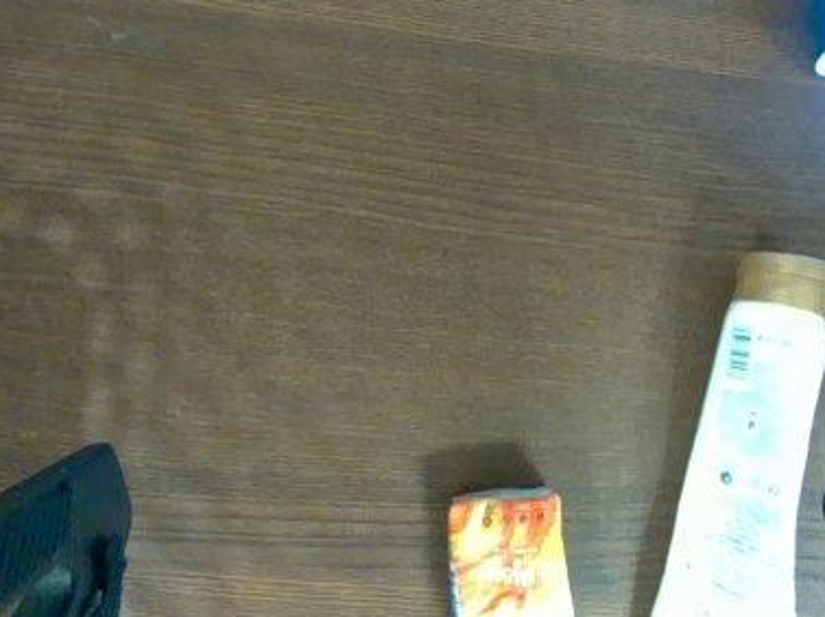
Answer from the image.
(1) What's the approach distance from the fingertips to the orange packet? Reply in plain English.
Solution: Looks like 150 millimeters.
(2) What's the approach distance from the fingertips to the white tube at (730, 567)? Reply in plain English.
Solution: Looks like 162 millimeters.
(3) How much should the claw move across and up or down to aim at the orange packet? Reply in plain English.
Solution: 14 millimeters right and 220 millimeters down, then it's aligned.
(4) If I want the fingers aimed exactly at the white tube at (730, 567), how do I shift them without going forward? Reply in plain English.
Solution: The move is 119 millimeters right and 222 millimeters down.
